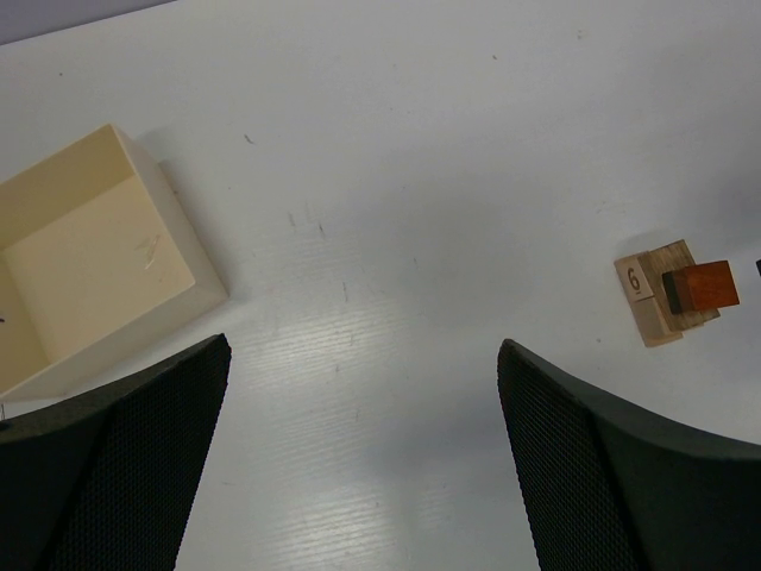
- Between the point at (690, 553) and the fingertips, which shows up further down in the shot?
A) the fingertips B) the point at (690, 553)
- B)
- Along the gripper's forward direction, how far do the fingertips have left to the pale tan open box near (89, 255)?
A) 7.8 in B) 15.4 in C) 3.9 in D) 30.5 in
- A)
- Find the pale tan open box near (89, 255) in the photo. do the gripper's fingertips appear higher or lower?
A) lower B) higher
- A)
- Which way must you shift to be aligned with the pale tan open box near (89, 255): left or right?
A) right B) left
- B)
